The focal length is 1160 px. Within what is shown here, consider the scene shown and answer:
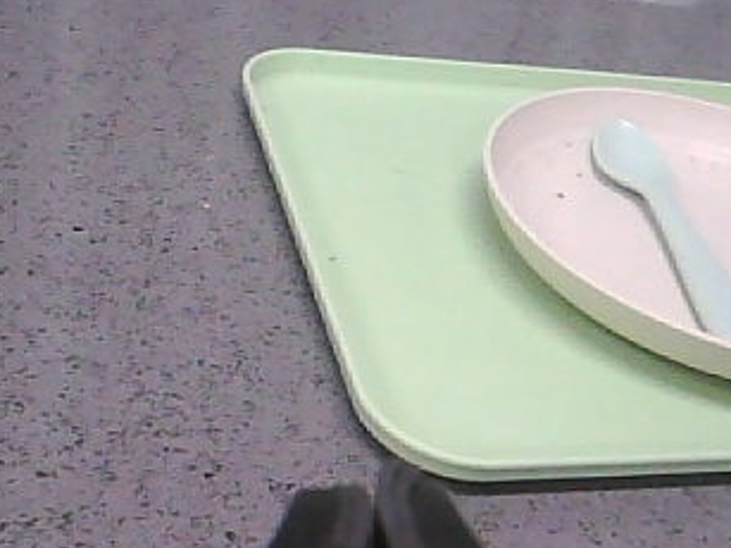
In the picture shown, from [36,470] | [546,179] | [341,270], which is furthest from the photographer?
[546,179]

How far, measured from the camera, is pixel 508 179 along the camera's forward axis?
471 millimetres

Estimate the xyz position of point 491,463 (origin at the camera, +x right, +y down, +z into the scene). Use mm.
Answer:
(36, 54, 331)

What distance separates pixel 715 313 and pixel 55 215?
0.779 ft

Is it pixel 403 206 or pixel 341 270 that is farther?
pixel 403 206

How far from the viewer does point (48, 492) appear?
0.308 metres

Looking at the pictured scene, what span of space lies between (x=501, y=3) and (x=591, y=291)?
0.326 meters

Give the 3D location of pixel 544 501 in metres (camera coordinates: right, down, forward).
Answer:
(0.053, 0.067, 0.344)

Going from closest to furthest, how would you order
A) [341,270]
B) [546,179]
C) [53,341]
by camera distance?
[53,341]
[341,270]
[546,179]

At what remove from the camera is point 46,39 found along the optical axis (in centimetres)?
52.1

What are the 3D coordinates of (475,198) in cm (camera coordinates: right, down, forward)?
(4.5, -3.1, 47.7)

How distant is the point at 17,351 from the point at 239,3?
11.69 inches

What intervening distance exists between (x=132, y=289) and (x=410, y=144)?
0.164 metres

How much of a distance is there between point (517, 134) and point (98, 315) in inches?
8.02

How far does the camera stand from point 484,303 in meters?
0.417

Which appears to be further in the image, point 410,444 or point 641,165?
point 641,165

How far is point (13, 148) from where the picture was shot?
441mm

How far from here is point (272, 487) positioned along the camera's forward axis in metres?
0.325

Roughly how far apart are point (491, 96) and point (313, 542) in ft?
1.554

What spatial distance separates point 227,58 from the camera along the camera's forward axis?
1.779ft

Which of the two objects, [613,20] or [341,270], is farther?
[613,20]

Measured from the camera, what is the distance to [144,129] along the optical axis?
0.473m

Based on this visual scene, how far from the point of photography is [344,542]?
10.5cm
